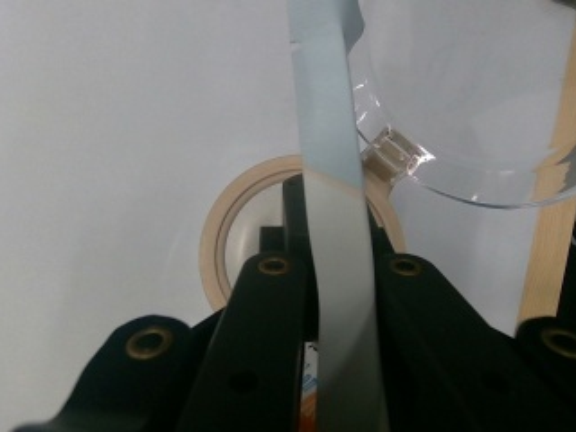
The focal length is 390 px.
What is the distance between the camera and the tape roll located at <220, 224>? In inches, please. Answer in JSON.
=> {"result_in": 5.9}
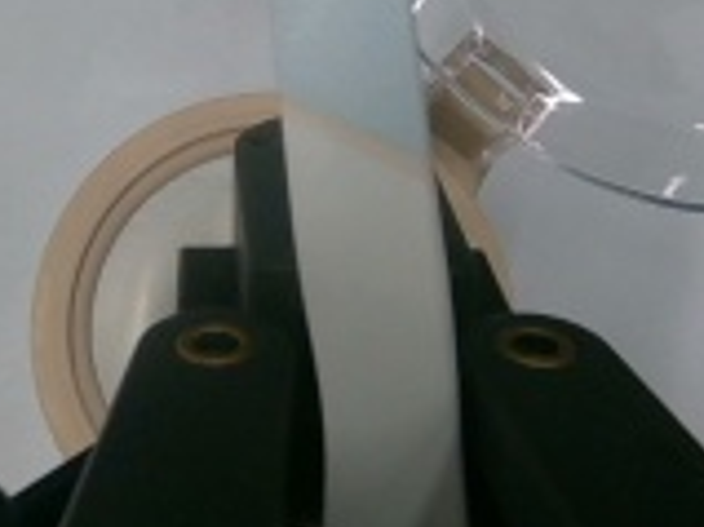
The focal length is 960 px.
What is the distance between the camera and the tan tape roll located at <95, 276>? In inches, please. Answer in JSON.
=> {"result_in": 6.1}
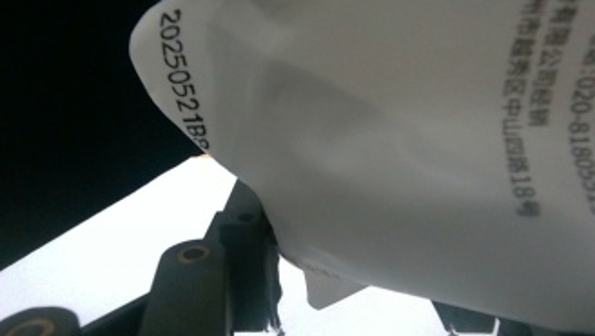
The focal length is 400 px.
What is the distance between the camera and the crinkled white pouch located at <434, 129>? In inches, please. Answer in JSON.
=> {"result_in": 2.4}
